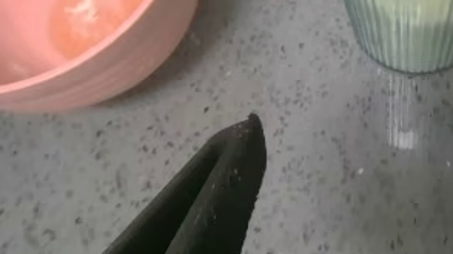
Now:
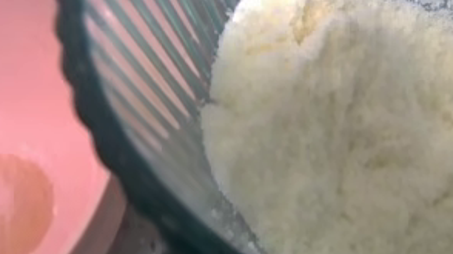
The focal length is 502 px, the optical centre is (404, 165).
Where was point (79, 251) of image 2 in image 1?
out of view
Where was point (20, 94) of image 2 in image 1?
out of view
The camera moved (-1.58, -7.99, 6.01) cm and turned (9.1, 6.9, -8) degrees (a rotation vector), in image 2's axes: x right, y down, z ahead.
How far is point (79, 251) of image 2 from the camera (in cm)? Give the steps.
Same point in image 1: out of view, so can't triangulate
Depth by eye ≈ 13.4 cm
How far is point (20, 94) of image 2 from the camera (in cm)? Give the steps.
Same point in image 1: out of view, so can't triangulate
Depth by eye ≈ 18.7 cm
